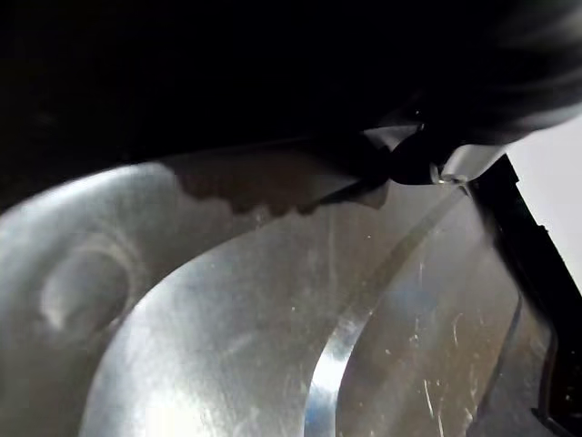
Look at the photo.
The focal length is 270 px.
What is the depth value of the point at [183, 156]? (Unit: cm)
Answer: 7.2 cm, roughly.
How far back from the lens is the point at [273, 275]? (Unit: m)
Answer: The point at [273, 275] sits about 0.082 m away.
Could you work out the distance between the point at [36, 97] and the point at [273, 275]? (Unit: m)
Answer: About 0.064 m, straight-line.
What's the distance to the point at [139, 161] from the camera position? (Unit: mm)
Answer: The depth is 66 mm.
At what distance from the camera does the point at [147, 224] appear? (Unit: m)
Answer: Somewhere near 0.066 m.
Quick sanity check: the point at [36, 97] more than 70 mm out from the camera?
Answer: no
